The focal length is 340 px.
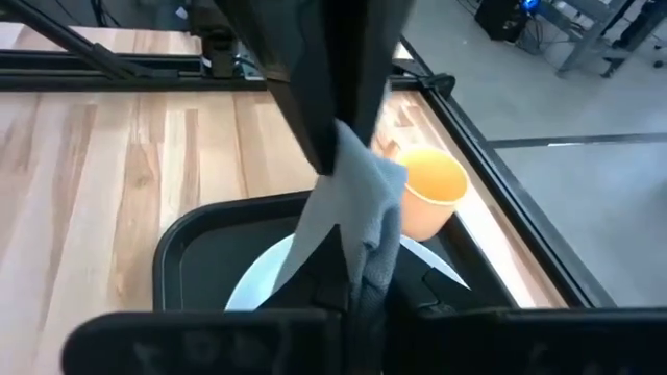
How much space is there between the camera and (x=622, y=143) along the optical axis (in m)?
2.431

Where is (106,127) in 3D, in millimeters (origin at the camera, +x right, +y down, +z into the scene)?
(-306, -82, 458)

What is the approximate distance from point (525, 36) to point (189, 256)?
3886mm

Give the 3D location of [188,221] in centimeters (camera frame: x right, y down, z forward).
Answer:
(-15.3, 3.7, 36.3)

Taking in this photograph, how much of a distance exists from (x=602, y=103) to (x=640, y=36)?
900mm

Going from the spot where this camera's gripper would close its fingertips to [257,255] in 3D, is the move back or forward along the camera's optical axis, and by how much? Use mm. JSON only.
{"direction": "forward", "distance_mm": 266}

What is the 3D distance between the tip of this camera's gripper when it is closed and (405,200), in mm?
262

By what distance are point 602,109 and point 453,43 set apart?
132.2cm

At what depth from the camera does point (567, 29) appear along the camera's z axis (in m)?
3.025

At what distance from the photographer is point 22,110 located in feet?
1.478

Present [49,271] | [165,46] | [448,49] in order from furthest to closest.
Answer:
1. [448,49]
2. [165,46]
3. [49,271]

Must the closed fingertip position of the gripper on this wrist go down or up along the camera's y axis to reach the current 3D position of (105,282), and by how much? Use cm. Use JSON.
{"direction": "down", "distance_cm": 7.5}

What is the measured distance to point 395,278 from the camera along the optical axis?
0.232 feet

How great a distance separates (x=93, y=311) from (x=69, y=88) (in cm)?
35.3

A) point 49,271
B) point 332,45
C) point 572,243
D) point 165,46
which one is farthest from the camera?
point 572,243

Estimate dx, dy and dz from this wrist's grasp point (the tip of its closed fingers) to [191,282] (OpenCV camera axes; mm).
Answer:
(-153, 79, 234)

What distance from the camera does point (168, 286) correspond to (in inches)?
12.78

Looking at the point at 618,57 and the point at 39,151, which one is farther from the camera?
the point at 618,57

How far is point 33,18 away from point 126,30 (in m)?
0.217

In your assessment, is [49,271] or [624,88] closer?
[49,271]

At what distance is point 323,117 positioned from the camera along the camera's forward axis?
0.324ft

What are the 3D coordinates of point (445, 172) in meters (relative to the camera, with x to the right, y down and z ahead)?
(0.134, -0.017, 0.395)

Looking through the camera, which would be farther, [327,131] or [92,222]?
[92,222]

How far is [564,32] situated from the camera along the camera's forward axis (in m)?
3.067

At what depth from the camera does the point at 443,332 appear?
46 mm

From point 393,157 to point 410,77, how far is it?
0.225 m

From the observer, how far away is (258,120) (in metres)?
0.520
